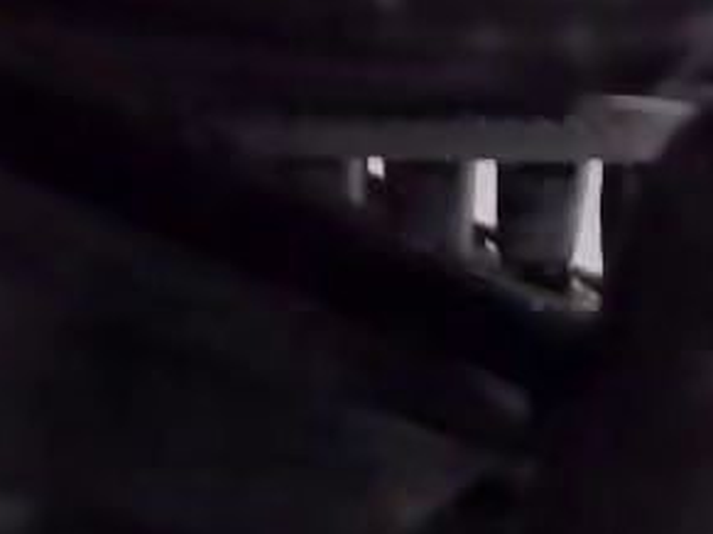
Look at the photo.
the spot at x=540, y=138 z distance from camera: 6.0 centimetres.
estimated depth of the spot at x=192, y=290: 7.2 centimetres.
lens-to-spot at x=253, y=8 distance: 5.5 centimetres.
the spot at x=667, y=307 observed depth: 5.1 centimetres.
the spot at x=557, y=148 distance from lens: 6.1 centimetres.
